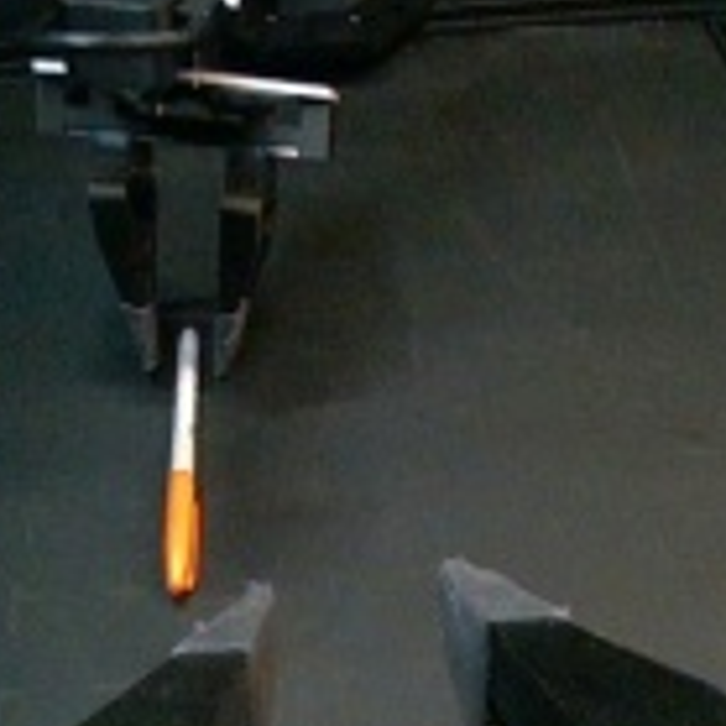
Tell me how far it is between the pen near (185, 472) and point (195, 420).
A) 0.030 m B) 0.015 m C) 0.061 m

A)

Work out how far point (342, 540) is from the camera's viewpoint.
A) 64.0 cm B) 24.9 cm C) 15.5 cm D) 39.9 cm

D)

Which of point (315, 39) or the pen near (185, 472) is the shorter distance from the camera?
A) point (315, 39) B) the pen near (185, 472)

B)

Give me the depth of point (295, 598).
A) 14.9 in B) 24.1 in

A)

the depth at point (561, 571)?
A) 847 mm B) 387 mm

B)

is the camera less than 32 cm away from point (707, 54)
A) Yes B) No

B)

